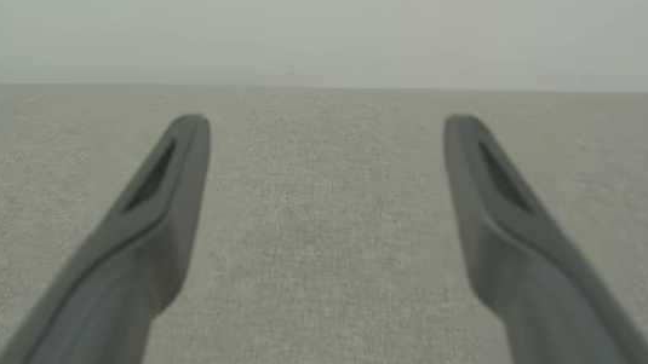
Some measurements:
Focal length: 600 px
<question>Depth to the point at (614, 341), please. Answer in a sentence.</question>
<answer>Measured from the camera, the point at (614, 341) is 6.7 cm away.</answer>
<question>In terms of distance to the camera, which is greater: the point at (485, 87) or the point at (359, 173)? Answer in a sentence.</question>
<answer>Of the point at (485, 87) and the point at (359, 173), the one with the larger depth is the point at (485, 87).</answer>
<question>Estimate how far from the lens the point at (23, 290) is. Answer in a sentence.</question>
<answer>The distance between the lens and the point at (23, 290) is 30.8 cm.</answer>
<question>Distance of the point at (275, 13) relative to the point at (359, 173)? Answer in a sentence.</question>
<answer>The distance separating the point at (359, 173) and the point at (275, 13) is roughly 31.7 cm.</answer>
